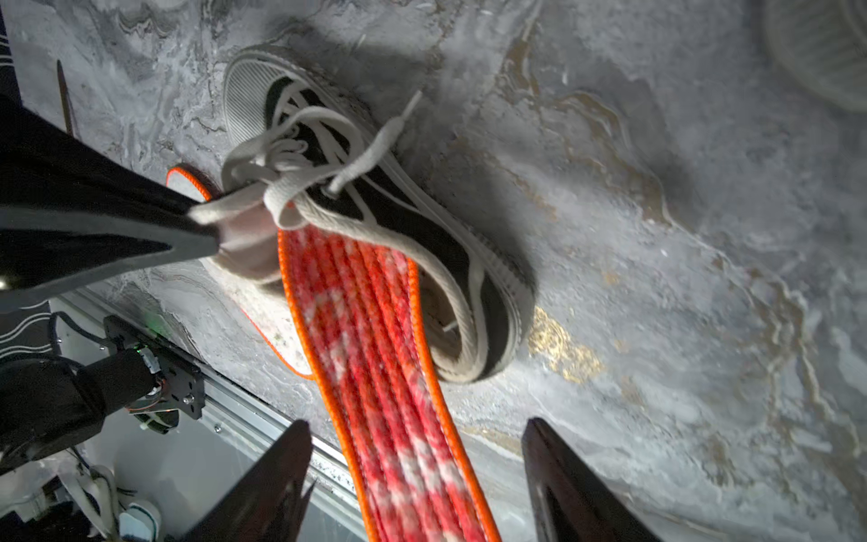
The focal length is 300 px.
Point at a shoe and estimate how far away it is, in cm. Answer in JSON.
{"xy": [311, 164], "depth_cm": 14.0}
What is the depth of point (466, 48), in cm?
17.5
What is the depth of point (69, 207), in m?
0.096
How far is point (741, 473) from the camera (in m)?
0.174
